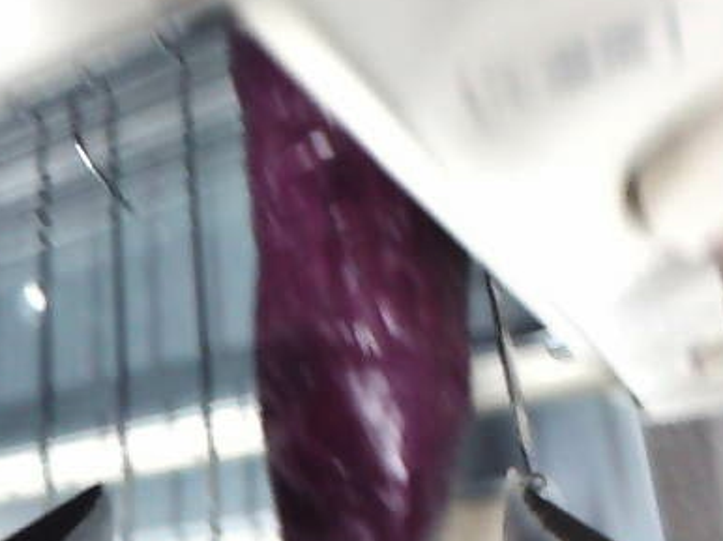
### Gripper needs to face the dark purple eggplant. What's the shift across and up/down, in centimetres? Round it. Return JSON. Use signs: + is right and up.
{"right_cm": 1, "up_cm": 3}

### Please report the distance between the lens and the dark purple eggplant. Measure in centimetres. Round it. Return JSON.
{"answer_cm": 13}

